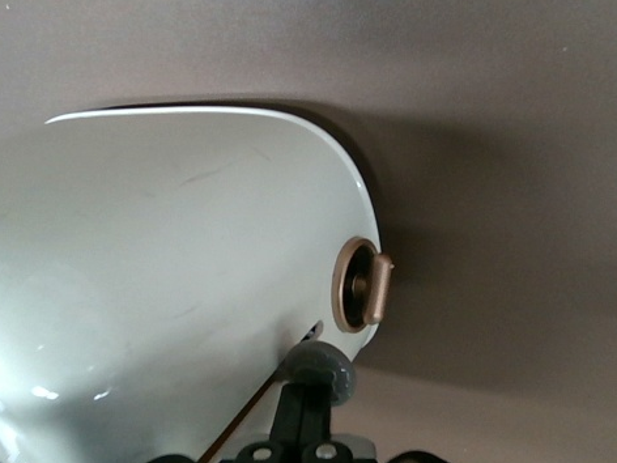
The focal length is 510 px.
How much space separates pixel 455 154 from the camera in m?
0.208

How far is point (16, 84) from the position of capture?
0.335 meters

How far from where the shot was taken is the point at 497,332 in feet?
0.772

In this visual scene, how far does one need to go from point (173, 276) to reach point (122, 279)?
0.013 meters

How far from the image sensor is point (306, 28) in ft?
0.713

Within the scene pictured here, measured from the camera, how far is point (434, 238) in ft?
0.757

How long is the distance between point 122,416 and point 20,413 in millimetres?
23

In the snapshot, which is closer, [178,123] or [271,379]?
[271,379]

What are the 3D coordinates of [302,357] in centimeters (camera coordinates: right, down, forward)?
(-0.2, 3.9, 15.5)

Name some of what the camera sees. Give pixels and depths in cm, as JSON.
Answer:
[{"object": "toaster button", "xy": [378, 289], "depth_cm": 20.4}]

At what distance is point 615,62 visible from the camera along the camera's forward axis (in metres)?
0.166

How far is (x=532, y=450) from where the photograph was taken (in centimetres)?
25.5

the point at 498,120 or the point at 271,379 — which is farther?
the point at 498,120

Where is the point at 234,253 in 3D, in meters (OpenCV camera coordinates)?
(-0.022, 0.007, 0.157)

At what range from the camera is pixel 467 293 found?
0.234 metres

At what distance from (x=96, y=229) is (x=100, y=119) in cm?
13.3

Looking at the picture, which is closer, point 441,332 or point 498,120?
point 498,120

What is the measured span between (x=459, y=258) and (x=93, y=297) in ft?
0.518
